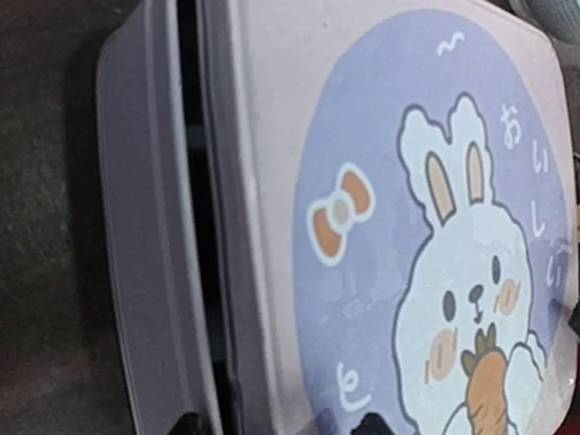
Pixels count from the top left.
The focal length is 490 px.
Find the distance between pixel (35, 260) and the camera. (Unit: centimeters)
About 12.4 centimeters from the camera.

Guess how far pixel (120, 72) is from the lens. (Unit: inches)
4.3 inches.

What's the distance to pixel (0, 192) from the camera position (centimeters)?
It's about 11.9 centimeters away.

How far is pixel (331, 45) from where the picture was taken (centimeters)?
10.2 centimeters.

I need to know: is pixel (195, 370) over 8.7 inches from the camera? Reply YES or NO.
NO

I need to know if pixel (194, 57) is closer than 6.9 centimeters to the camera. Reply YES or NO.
NO

